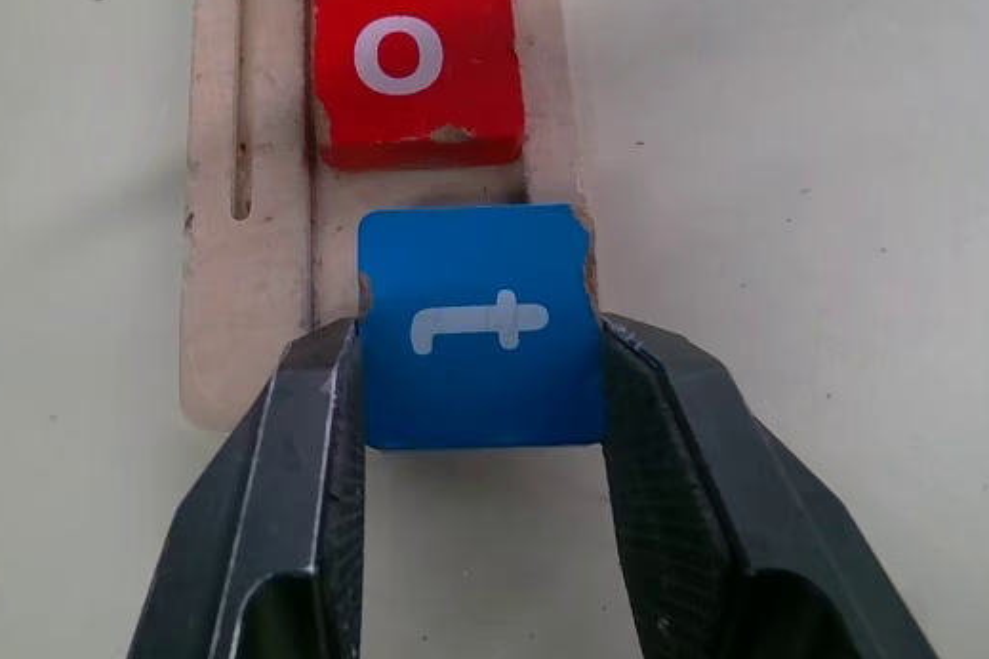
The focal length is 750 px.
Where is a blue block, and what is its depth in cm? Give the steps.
Pixel: (481, 339)
Endpoints: (477, 209), (485, 447)
Apparent span = sqrt((485 - 477)**2 + (447 - 209)**2) = 238 px
Real span ~ 3.0 cm
Depth = focal length * real span / apparent span = 750 * 3.0 / 238 = 9.5 cm
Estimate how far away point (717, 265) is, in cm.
10.8
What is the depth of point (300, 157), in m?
0.116
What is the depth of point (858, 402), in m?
0.102
